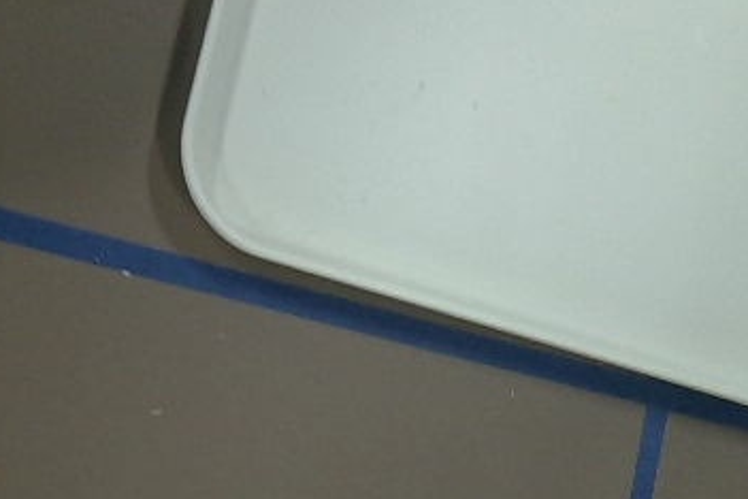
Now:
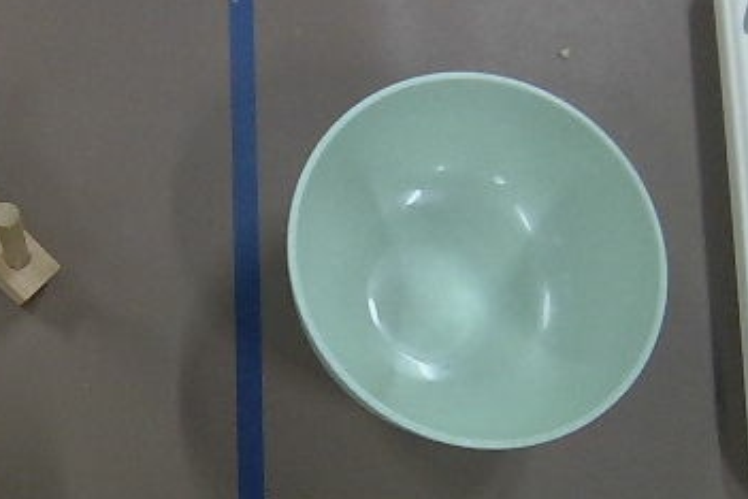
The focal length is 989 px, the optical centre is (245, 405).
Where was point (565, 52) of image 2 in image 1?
out of view
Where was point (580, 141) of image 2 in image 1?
out of view
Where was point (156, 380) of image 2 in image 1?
out of view
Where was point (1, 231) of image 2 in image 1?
out of view
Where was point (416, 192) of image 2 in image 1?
out of view
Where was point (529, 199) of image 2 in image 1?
out of view
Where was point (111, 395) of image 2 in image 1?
out of view
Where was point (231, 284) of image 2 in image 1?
out of view
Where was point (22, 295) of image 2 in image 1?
out of view
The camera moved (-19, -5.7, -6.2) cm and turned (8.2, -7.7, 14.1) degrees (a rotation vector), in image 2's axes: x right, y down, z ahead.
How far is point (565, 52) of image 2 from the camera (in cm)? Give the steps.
Match in image 1: out of view, so can't triangulate
Estimated depth ≈ 41.5 cm
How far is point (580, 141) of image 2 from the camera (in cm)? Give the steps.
Match in image 1: out of view, so can't triangulate
Estimated depth ≈ 34.9 cm
